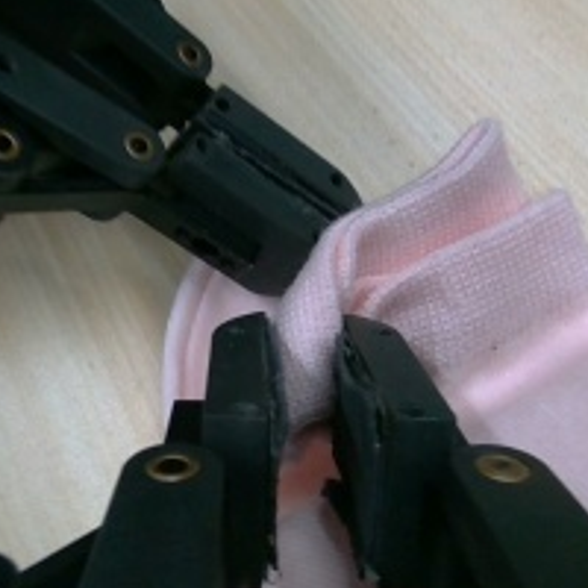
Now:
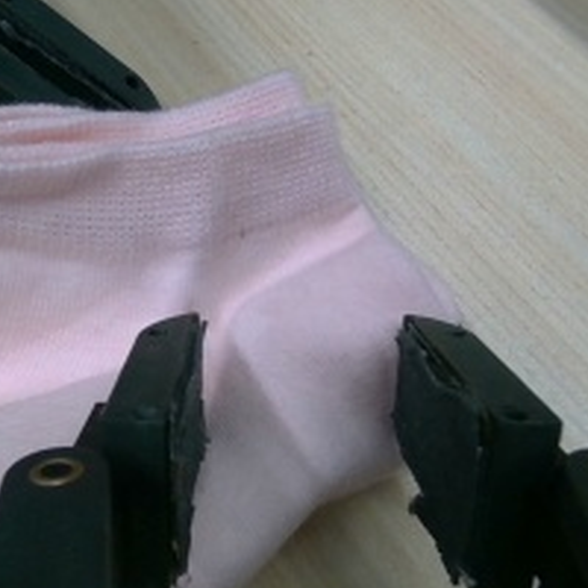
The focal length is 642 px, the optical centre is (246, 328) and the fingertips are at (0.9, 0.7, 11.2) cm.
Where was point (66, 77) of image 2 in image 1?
[279, 182]
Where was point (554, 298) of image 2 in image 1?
out of view
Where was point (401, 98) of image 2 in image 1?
out of view
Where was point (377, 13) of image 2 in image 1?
[570, 77]
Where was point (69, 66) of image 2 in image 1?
[280, 171]
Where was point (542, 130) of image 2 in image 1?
out of view
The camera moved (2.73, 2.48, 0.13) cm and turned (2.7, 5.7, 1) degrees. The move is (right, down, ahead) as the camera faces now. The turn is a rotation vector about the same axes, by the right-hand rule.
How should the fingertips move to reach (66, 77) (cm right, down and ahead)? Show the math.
In image 1: (279, 182)
Lens distortion: small
Corrected for the turn = (279, 182) rotated by (-2.7, -5.7, -1) degrees = (213, 214)
Parallax in x = 213 - 66 = 147 px
Pixels from centre = 213 - 246 = -33 px
Depth = (focal length * move right - pixels from centre * move ahead) / parallax = (642 * 2.73 - (-33) * 0.13) / 147 = (1752.66 - (-4.29)) / 147 = 1756.95 / 147 = 12.0 cm
Right of the camera = (x - centre x) * depth / focal length = (66 - 246) * 12.0 / 642 = -3.4 cm
Down from the camera = (y - centre y) * depth / focal length = (77 - 328) * 12.0 / 642 = -4.7 cm
From the fingertips = (right, down, depth) - fingertips = (-3.4, -4.7, 12.0) - (0.9, 0.7, 11.2) = (-4.3, -5.4, 0.8) cm
Is that point where the fingertips would close? no
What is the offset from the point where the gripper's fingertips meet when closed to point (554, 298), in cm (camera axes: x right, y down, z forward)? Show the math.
In image 1: out of view, so can't triangulate
Depth by eye: about 12.7 cm
Right of the camera = (x - centre x) * depth / focal length = (554 - 246) * 12.7 / 642 = 6.1 cm
Down from the camera = (y - centre y) * depth / focal length = (298 - 328) * 12.7 / 642 = -0.6 cm
From the fingertips = (right, down, depth) - fingertips = (6.1, -0.6, 12.7) - (0.9, 0.7, 11.2) = (5.2, -1.3, 1.5) cm
Is that point where the fingertips would close? no
